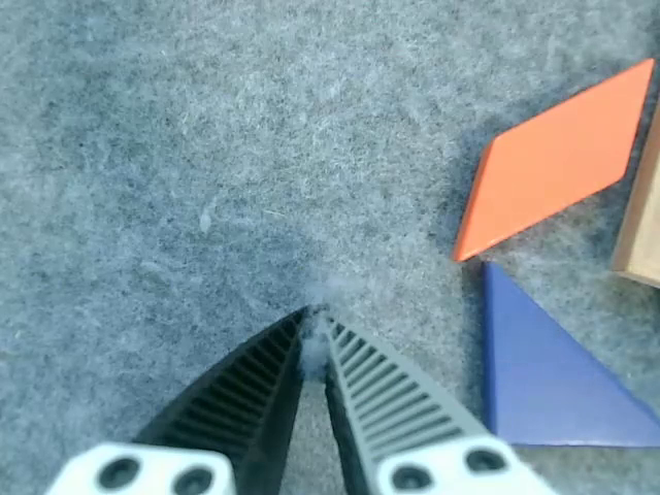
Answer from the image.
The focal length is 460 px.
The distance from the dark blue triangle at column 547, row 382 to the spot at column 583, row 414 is 0.01 meters.
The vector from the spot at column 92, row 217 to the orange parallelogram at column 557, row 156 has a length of 0.13 meters.
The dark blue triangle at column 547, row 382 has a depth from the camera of 0.12 meters.
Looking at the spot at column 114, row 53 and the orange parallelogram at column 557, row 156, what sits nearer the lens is the orange parallelogram at column 557, row 156.
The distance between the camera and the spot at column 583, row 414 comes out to 0.12 meters.
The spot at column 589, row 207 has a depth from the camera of 0.13 meters.
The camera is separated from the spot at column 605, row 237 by 0.13 meters.
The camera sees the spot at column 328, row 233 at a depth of 0.13 meters.
